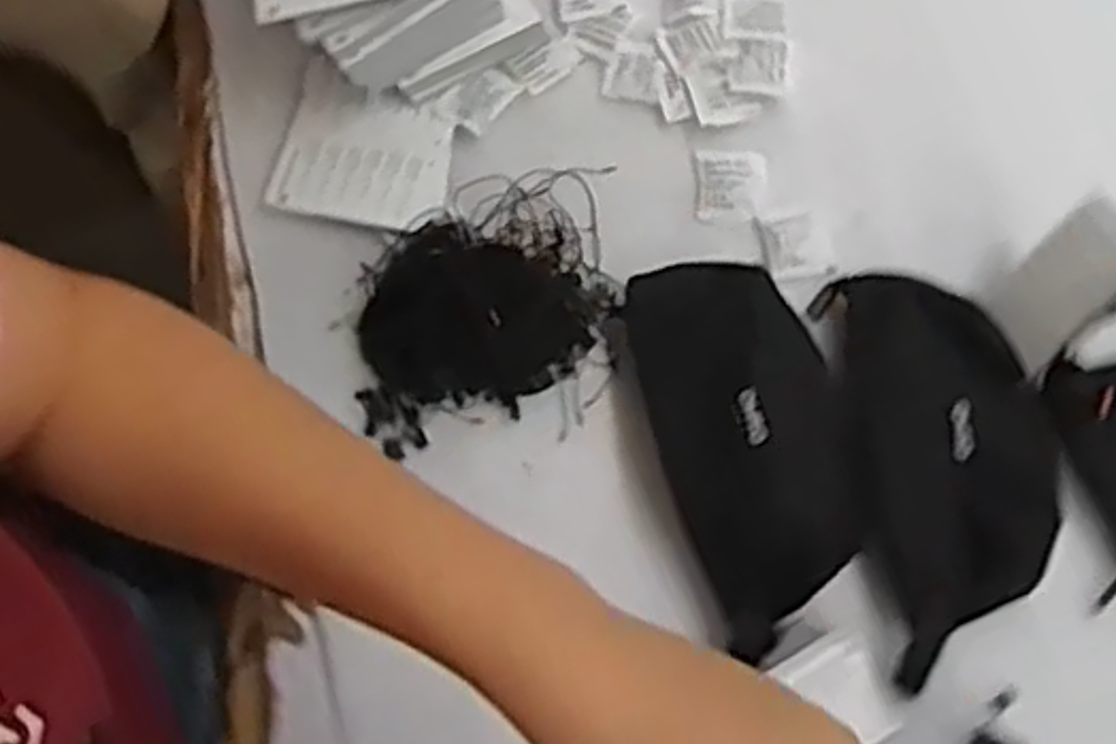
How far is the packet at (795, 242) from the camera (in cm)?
67.7
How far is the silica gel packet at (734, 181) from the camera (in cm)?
68.8
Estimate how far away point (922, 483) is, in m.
0.600
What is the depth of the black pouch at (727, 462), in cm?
63.2
